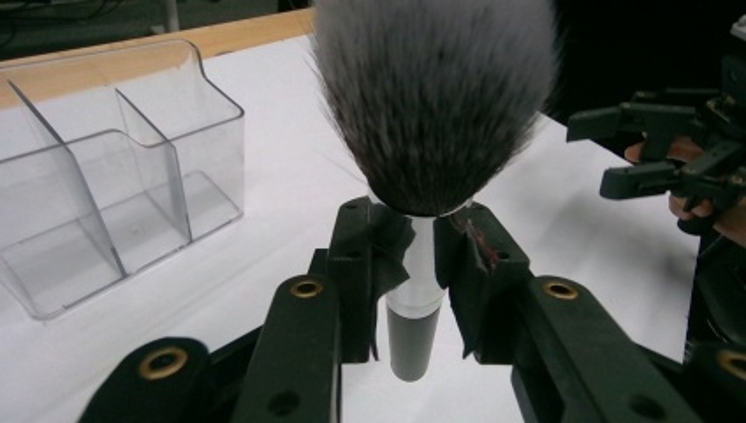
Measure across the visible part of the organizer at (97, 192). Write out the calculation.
Real size ≈ 12.7 cm
Edge pixels: (122, 50), (122, 281)
Size in the image = 281 − 50 = 231 px
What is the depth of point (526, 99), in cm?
6.1
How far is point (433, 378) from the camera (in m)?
0.229
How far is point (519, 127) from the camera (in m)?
0.063
